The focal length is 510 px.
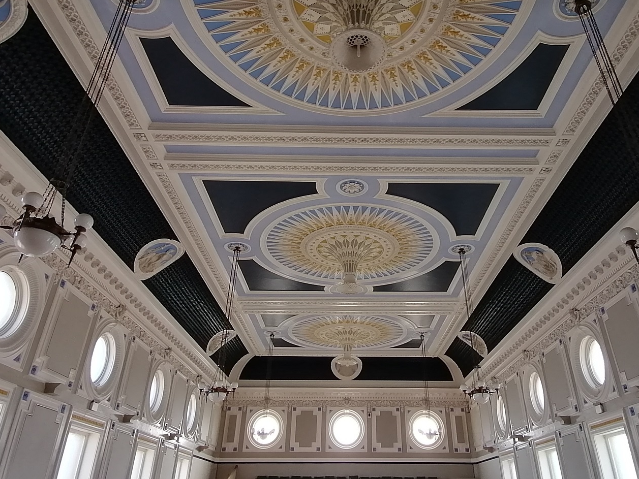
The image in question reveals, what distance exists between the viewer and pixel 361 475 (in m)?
20.9

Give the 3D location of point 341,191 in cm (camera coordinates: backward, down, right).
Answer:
(-960, -92, 44)

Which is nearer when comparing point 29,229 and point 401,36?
point 29,229

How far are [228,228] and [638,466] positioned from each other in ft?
27.7

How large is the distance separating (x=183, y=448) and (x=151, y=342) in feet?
16.7

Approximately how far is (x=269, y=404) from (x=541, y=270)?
14166 millimetres

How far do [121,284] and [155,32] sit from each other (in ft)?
19.0

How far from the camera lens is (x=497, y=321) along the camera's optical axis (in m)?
14.3

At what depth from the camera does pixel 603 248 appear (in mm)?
8530

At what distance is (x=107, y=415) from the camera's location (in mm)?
10571

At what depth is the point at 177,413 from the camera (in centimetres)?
1539

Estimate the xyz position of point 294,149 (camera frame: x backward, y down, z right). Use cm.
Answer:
(-831, -149, -39)

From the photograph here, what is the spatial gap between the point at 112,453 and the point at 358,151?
773cm

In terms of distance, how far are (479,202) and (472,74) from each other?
368 cm

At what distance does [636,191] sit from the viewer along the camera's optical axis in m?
7.18

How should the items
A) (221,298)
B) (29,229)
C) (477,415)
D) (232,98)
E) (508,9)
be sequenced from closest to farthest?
(29,229)
(508,9)
(232,98)
(221,298)
(477,415)

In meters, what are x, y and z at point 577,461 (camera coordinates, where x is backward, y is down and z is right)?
(-10.56, 4.50, 5.28)

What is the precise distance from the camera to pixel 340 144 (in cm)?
801

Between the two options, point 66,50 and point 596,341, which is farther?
point 596,341

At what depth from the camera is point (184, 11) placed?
231 inches

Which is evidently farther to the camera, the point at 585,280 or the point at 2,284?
the point at 585,280

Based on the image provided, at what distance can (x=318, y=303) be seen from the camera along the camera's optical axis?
14982 mm

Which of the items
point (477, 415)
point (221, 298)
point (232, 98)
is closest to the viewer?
point (232, 98)
